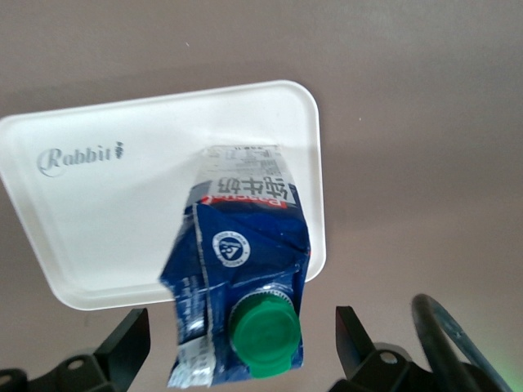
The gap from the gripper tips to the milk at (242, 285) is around 36 millimetres.
